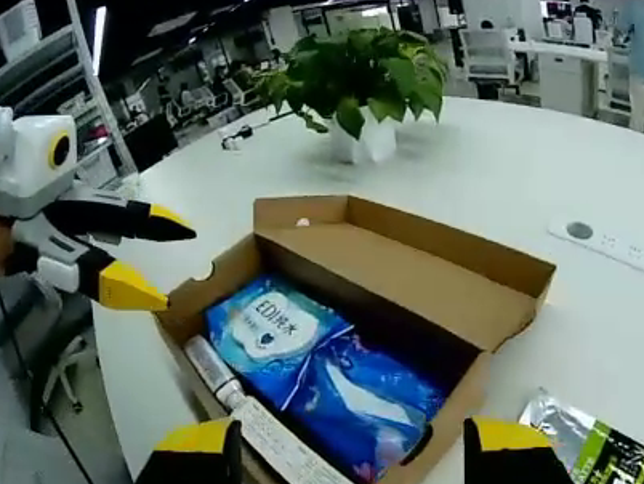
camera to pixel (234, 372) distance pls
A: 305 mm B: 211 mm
A
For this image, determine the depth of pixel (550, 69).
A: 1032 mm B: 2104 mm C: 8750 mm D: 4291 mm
B
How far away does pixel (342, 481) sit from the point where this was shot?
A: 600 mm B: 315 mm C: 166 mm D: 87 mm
C
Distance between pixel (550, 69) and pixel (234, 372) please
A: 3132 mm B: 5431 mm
A
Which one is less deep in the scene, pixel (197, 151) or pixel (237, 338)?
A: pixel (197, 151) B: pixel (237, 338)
B
